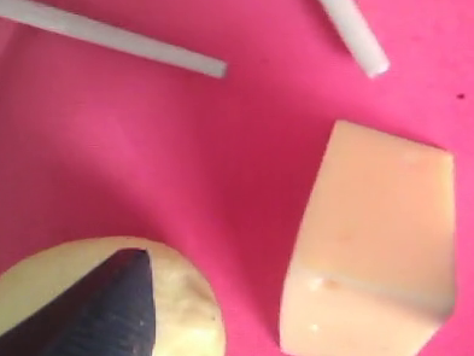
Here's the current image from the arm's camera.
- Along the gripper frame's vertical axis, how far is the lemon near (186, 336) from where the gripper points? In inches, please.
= 0.8 down
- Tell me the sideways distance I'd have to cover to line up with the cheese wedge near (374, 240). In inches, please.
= 0.4 to the right
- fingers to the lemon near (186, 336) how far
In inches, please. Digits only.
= 1.6
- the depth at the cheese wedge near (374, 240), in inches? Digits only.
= 4.9
